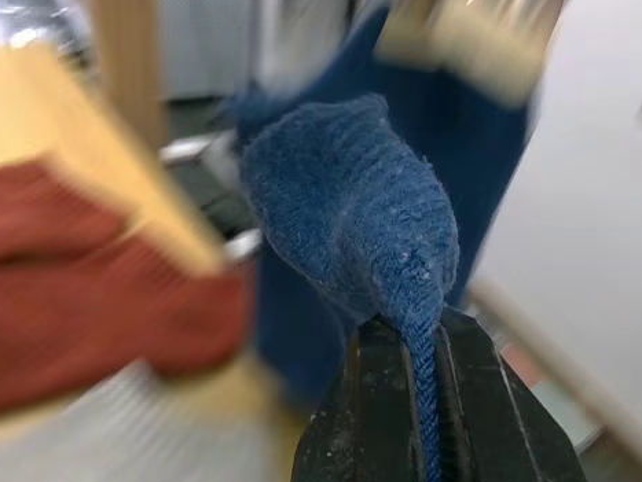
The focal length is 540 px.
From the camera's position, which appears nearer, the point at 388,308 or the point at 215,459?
the point at 388,308

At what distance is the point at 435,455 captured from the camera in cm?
6.7

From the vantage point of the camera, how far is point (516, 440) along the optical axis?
0.061 meters

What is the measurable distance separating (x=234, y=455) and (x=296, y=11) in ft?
3.089

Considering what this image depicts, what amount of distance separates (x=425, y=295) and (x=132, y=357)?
19.0 cm

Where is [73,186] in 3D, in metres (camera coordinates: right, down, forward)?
(-0.151, -0.033, 0.342)

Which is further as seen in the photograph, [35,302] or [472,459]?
[35,302]

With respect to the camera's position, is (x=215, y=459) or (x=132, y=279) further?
(x=132, y=279)

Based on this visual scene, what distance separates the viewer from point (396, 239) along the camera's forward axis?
0.093 meters

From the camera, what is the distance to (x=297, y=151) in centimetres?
13.2

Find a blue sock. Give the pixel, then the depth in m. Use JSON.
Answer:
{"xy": [363, 224], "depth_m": 0.102}

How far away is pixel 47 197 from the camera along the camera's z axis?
1.065ft

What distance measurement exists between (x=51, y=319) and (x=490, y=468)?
23.5cm

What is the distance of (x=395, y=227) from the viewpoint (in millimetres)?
95

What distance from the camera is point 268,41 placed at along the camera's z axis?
1.053m

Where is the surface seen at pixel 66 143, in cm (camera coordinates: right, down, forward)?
(-17.9, -6.9, 39.5)

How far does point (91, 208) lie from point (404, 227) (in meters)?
0.272

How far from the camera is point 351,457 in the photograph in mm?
61
